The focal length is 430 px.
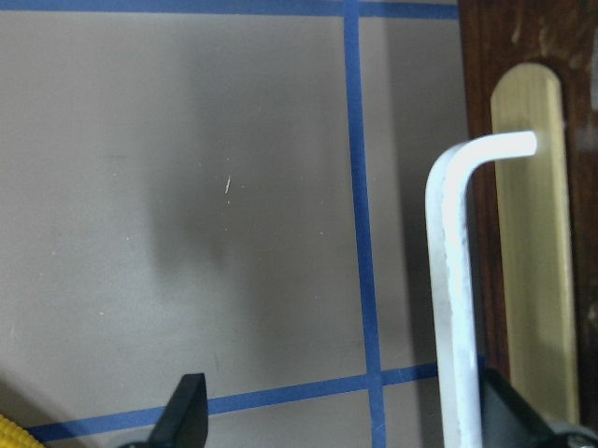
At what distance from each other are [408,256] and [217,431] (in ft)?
0.541

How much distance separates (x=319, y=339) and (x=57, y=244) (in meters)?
0.165

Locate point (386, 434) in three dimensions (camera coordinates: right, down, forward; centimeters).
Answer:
(5.7, 14.1, 29.2)

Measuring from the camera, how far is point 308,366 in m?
0.278

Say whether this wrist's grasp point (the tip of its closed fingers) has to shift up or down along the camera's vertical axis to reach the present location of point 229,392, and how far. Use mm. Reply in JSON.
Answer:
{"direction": "down", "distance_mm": 46}

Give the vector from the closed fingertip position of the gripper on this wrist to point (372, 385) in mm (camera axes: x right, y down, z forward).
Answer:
(35, 49, 128)

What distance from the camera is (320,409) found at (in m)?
0.281

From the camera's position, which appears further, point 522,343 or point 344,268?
point 344,268

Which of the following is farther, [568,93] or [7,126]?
[7,126]

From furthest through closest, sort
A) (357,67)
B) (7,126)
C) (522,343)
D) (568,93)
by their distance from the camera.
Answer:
(357,67) → (7,126) → (522,343) → (568,93)

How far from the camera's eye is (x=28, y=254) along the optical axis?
0.791 feet

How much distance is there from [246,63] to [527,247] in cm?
19.0

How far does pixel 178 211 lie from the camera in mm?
257

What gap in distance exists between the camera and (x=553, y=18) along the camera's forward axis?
5.38 inches

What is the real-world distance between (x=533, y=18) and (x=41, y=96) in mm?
240

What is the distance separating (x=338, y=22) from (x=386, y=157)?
90 mm

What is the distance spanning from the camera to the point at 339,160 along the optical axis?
0.908 ft

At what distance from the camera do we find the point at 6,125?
9.28 inches

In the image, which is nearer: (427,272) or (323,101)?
(323,101)

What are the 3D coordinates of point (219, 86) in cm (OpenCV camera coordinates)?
(-4.9, -8.3, 25.9)

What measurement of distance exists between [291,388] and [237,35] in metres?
0.221

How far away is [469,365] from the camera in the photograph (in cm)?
13.7

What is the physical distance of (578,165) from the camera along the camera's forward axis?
13.4 centimetres

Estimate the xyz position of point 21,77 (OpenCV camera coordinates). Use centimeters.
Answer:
(-15.4, -8.1, 23.6)

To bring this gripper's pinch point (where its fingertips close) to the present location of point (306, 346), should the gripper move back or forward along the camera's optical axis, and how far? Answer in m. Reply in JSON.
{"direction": "forward", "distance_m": 0.117}

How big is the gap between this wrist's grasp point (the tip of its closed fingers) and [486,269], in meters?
0.075

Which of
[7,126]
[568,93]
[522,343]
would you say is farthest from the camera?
[7,126]
